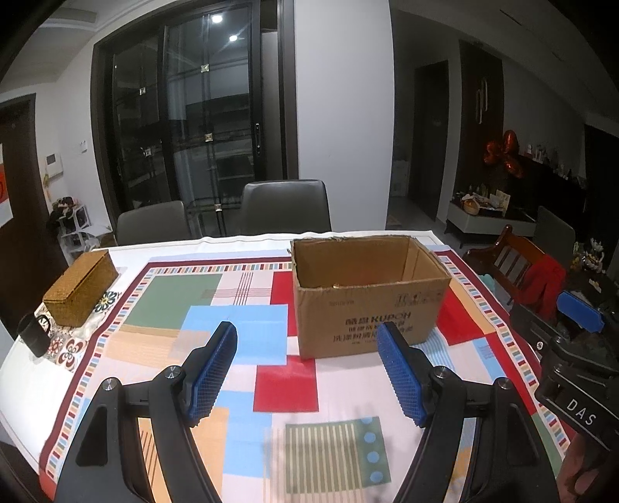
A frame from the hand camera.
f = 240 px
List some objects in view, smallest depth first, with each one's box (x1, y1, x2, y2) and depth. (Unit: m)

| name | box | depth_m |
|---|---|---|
| patchwork tablecloth | [39, 248, 569, 503] | 0.275 |
| brown cardboard box | [292, 236, 451, 358] | 0.293 |
| dark gray chair | [116, 201, 191, 246] | 0.827 |
| dark gray chair | [240, 180, 331, 235] | 0.999 |
| red balloon | [484, 140, 501, 166] | 1.767 |

